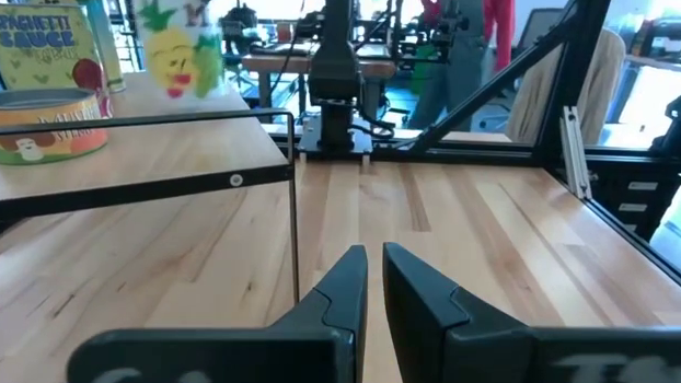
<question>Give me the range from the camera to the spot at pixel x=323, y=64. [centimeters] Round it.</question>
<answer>Close to 55 cm.</answer>
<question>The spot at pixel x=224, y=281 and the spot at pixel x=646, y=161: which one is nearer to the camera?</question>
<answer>The spot at pixel x=224, y=281, by the look of it.</answer>
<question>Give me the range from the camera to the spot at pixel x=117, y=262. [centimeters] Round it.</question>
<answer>About 36 cm from the camera.</answer>
